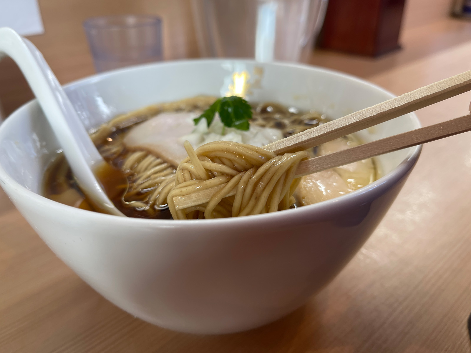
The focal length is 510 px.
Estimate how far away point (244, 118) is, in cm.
30.0
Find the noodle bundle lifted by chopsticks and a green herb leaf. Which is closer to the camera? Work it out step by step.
Noodle bundle lifted by chopsticks: pixel (234, 181), depth: about 21.9 cm
Green herb leaf: pixel (229, 112), depth: about 29.9 cm
Comparison: 21.9 < 29.9
Closer: noodle bundle lifted by chopsticks
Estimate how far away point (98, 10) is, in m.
0.46
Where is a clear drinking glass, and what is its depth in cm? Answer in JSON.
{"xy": [124, 41], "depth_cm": 43.6}
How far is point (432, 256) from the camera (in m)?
0.28
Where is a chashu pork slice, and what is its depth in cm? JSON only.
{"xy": [162, 136], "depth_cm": 31.3}
